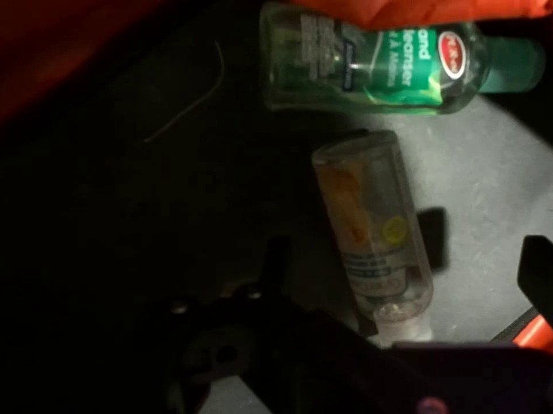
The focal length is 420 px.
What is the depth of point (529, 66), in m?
0.175
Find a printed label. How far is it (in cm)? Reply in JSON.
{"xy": [450, 42], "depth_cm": 16.0}
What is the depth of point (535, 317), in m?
0.226
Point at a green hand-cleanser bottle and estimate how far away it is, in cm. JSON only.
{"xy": [340, 68], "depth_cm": 15.1}
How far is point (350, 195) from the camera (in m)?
0.155
